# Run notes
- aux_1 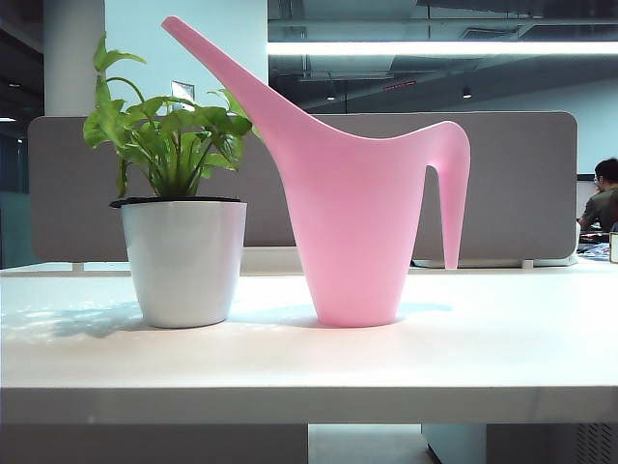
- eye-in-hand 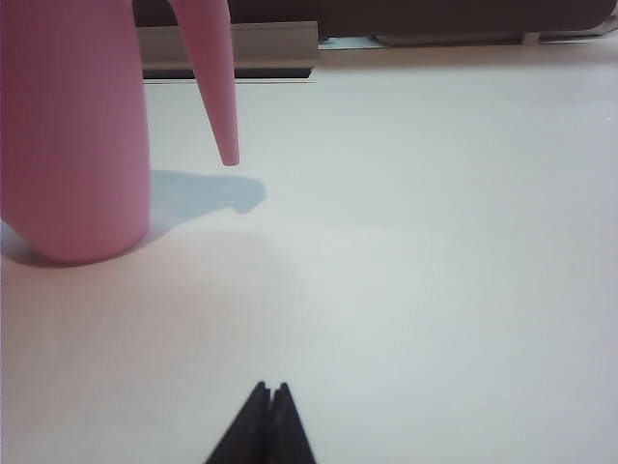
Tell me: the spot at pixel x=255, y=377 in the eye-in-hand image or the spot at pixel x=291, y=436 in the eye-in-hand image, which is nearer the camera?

the spot at pixel x=291, y=436 in the eye-in-hand image

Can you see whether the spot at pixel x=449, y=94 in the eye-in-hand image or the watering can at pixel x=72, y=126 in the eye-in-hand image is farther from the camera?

the spot at pixel x=449, y=94 in the eye-in-hand image

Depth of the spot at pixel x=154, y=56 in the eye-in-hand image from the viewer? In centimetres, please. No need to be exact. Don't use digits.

seventy-five centimetres

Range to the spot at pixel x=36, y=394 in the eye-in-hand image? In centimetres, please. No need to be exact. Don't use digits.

twenty-four centimetres

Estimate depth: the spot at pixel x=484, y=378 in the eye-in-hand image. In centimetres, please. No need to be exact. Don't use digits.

twenty-three centimetres

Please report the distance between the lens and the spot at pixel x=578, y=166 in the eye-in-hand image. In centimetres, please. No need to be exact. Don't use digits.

thirty-nine centimetres

